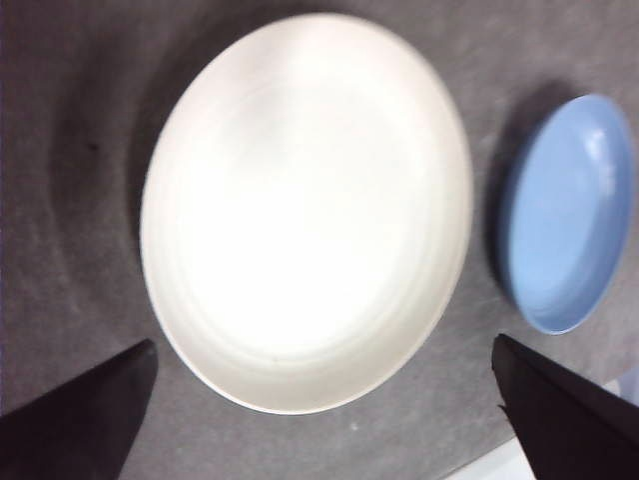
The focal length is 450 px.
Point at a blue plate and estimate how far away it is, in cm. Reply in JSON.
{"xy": [574, 214], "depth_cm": 41.4}
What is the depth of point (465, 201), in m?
0.321
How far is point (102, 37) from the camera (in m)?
0.184
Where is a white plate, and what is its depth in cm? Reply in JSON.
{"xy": [305, 204], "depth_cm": 25.2}
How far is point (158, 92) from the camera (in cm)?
19.9
